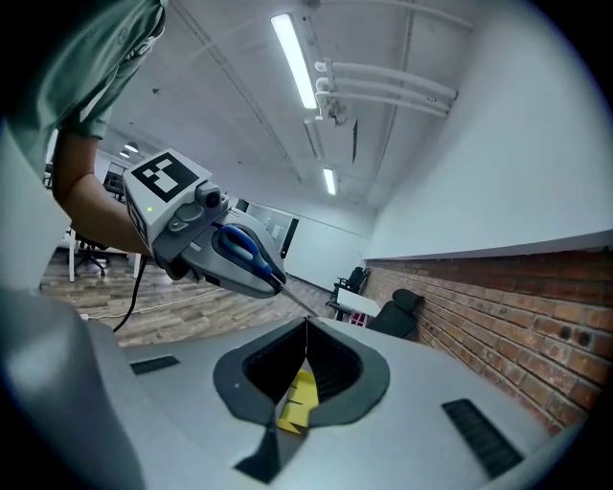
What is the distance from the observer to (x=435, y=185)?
3.005 feet

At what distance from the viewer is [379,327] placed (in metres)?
0.994

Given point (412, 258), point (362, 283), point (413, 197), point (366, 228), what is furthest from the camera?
point (366, 228)

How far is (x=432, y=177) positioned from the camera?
3.236ft

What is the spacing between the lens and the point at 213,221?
15.4 centimetres

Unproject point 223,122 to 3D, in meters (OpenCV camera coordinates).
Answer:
(-1.830, -2.711, 2.365)

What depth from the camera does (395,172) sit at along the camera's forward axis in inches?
89.67

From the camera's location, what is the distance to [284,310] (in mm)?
2286

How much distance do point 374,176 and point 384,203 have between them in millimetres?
797

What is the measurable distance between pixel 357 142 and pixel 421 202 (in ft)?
5.307

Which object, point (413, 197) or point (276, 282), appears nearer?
point (276, 282)

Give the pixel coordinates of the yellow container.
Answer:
[299, 396]

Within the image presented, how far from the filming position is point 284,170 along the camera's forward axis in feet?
13.778

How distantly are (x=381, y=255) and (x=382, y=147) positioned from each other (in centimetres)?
171.4

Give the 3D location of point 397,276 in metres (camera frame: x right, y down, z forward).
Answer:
(1.059, 0.366, 1.500)

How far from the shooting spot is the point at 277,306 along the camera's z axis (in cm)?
233.1

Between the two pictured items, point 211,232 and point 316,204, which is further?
point 316,204

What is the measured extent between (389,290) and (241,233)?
187.9cm

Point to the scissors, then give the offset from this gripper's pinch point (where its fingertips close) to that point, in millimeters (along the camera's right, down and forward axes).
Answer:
[241,252], offset (-65, -45, 47)
